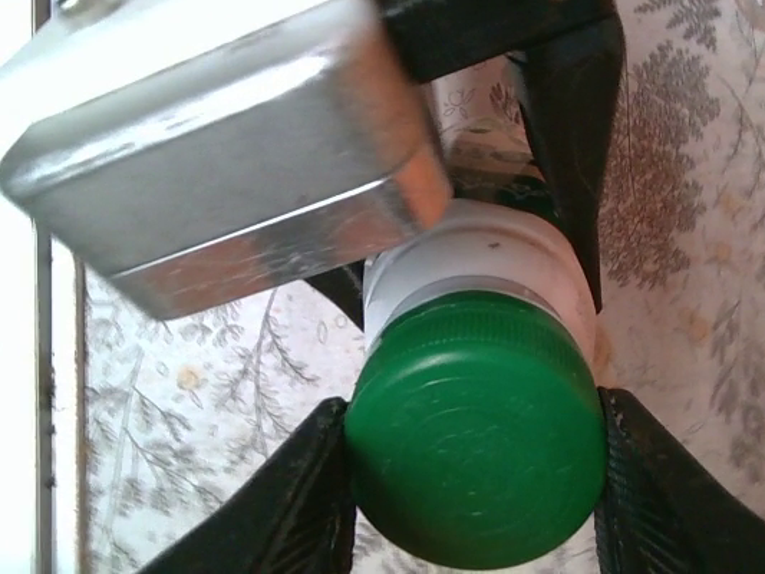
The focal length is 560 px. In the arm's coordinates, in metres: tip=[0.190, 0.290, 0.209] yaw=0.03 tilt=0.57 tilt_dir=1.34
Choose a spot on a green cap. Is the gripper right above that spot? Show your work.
Green cap: at (474, 422)
Going straight down, the gripper lands at: (470, 421)
Offset right in the picture ≈ -0.004 m
Offset up in the picture ≈ 0.005 m
Picture right, in the arm's axes = (cos(yaw), sin(yaw)) = (cos(0.03), sin(0.03)) = (1.000, 0.030)
Picture up, in the arm's axes = (-sin(yaw), cos(yaw)) = (-0.030, 1.000)
Move = offset right × picture right + offset up × picture up = -0.004 × (1.000, 0.030) + 0.005 × (-0.030, 1.000) = (-0.004, 0.005) m
Target = tip + move = (0.190, 0.290) + (-0.004, 0.005) = (0.186, 0.295) m
Distance to move = √((-0.004)² + 0.005²) = 0.006 m
Lined up (within 0.02 m)? 0.006 < 0.02, so yes
